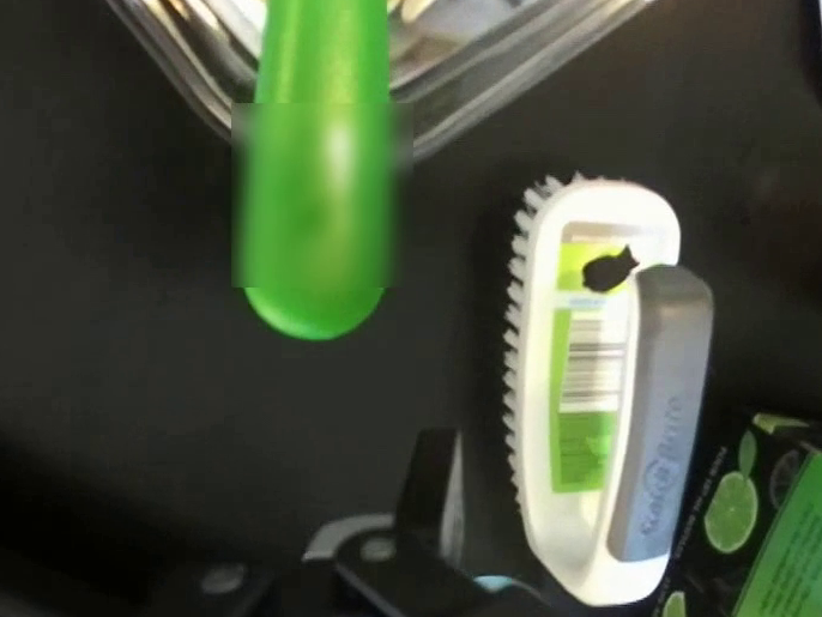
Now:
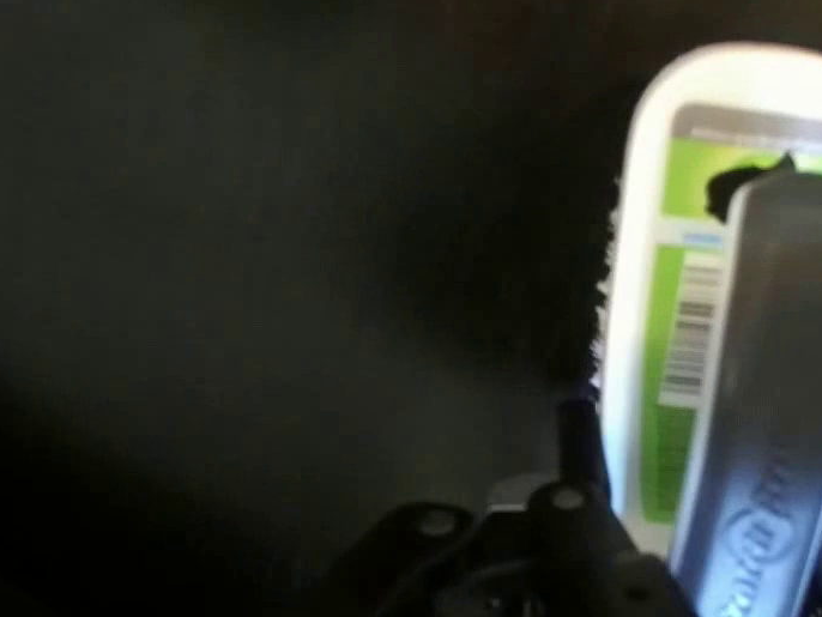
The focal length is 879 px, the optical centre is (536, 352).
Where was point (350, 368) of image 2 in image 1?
[391, 416]
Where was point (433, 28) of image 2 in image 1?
[455, 179]
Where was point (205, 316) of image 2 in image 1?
[287, 390]
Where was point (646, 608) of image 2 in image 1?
on the gripper
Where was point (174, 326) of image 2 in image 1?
[263, 400]
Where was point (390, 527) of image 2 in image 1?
on the gripper
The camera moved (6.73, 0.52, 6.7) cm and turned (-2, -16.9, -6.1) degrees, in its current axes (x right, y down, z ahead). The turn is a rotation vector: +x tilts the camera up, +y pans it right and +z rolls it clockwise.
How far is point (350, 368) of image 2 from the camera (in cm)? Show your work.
In image 1: (391, 416)
Lens distortion: small
Without the rotation = (391, 416) rotated by (2, 16.9, 6.1) degrees = (647, 383)
Disparity in x = 647 - 350 = 297 px
Pixels from centre = 647 - 536 = 111 px
Depth = (focal length * move right - pixels from centre * move ahead) / disparity = (879 * 6.73 - 111 * 6.7) / 297 = (5915.67 - 743.7) / 297 = 5171.97 / 297 = 17.4 cm
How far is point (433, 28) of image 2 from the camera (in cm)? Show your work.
In image 1: (455, 179)
Lens distortion: small
Without the rotation = (455, 179) rotated by (2, 16.9, 6.1) degrees = (738, 149)
Disparity in x = 738 - 433 = 305 px
Pixels from centre = 738 - 536 = 202 px
Depth = (focal length * move right - pixels from centre * move ahead) / disparity = (879 * 6.73 - 202 * 6.7) / 305 = (5915.67 - 1353.4) / 305 = 4562.27 / 305 = 15.0 cm
